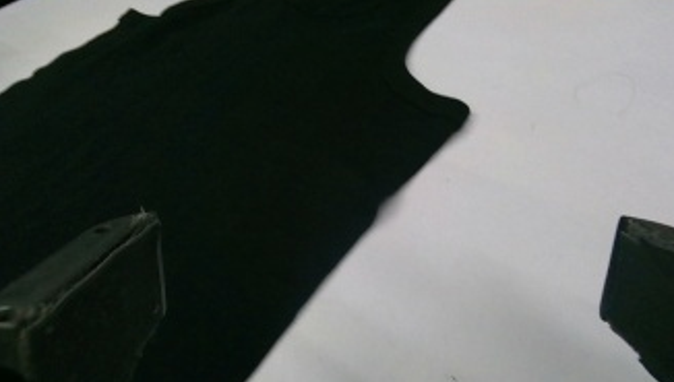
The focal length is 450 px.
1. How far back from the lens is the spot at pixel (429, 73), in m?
0.297 meters.
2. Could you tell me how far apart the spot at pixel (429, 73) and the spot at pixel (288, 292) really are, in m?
0.178 meters.
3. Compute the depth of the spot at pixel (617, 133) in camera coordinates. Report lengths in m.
0.230 meters.
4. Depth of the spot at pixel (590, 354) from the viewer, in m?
0.159 meters.
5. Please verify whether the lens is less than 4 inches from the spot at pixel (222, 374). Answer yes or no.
No.
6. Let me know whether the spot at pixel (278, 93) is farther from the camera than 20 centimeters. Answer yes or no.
Yes.
